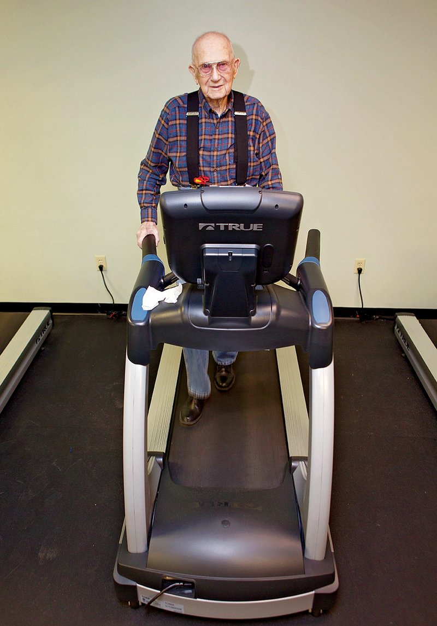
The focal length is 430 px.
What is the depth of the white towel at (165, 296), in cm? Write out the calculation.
Edges: (142, 298), (180, 294)
Actual size: about 10.7 cm
Apparent size = sqrt((180 - 142)^2 + (298 - 294)^2) = 38 px
Depth = focal length * actual size / apparent size = 430 * 10.7 / 38 = 121.1 cm
